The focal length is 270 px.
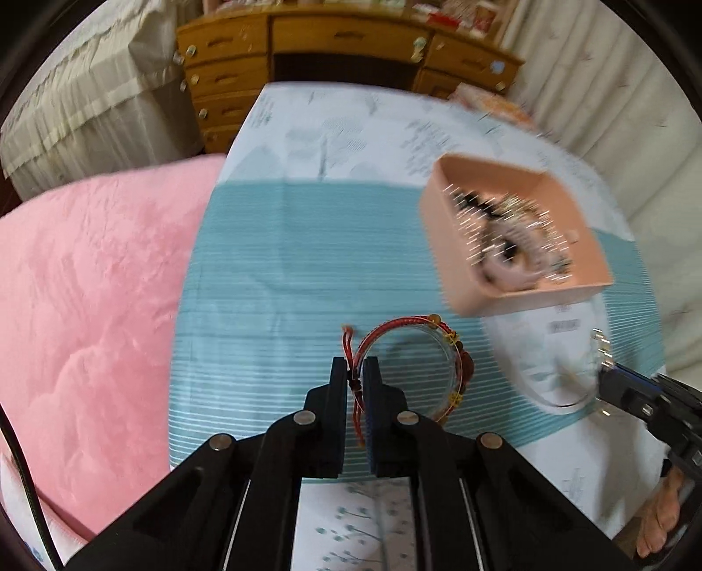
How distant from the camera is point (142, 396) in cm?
24.4

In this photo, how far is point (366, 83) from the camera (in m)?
0.827

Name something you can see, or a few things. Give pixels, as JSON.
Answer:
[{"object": "red cord bracelet", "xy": [412, 346]}, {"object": "wooden dresser", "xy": [342, 39]}, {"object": "pink open box", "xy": [539, 301]}, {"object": "pink quilt", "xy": [88, 307]}]

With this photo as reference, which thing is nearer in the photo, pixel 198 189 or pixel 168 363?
pixel 168 363

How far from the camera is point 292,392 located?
0.513ft

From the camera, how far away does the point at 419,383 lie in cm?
16.6

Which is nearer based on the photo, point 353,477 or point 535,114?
point 353,477

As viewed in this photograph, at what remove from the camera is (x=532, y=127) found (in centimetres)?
54.8

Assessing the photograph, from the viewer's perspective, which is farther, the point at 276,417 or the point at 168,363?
the point at 168,363

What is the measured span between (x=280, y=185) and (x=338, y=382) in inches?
7.05

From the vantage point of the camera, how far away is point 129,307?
0.910ft

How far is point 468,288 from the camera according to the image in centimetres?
15.8

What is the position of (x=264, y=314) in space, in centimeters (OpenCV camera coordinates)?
(-5.6, 1.1, 17.2)

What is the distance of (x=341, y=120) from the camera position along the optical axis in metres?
0.258

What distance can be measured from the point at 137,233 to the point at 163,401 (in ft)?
0.842

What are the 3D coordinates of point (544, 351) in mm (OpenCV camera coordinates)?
(166, 45, 183)

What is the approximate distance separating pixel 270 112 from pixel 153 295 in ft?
0.897

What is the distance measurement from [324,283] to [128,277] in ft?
1.041
